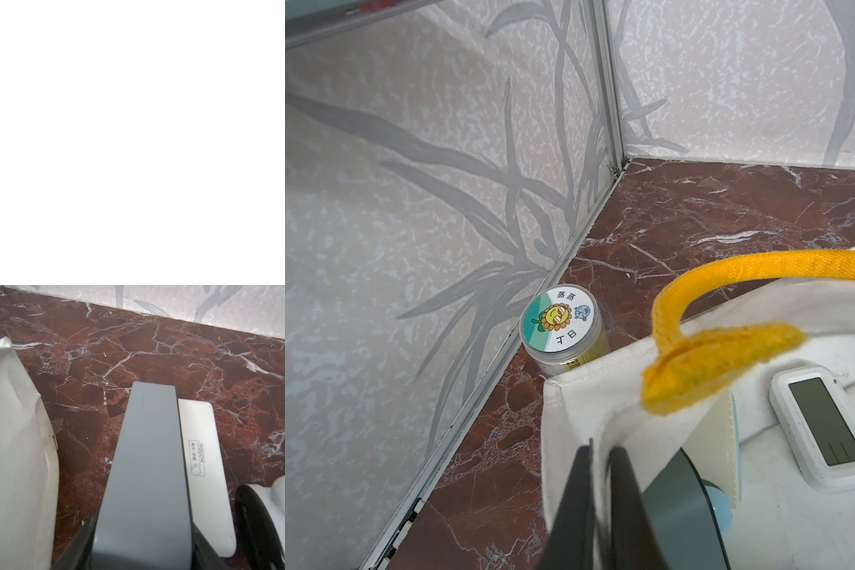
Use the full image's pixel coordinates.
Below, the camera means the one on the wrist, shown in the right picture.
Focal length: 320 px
<question>Give me the width of the white digital clock at (823, 429), please. (in cm)</question>
<answer>6 cm</answer>
<question>how far apart the sunflower-lidded jar at (558, 321) and the white digital clock at (823, 429)
(in cm)</question>
<answer>25 cm</answer>
<question>From the camera, how far is the sunflower-lidded jar at (558, 321)? (in cm)</question>
<answer>32 cm</answer>
<question>depth of the white digital clock at (823, 429)
(in cm)</question>
<answer>27 cm</answer>
